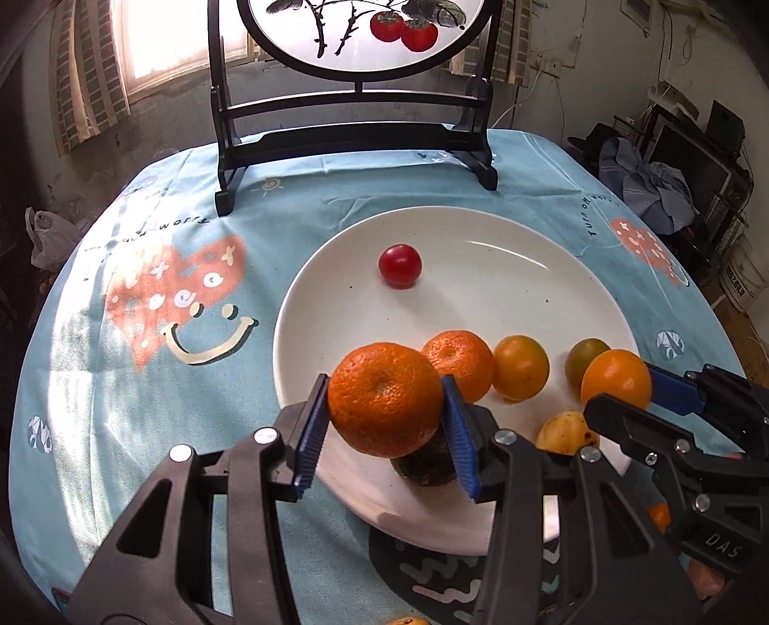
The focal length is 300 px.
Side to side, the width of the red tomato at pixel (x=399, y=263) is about 3 centimeters.
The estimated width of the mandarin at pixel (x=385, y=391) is 4 centimeters.
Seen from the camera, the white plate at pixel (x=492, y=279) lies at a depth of 24 centimeters.
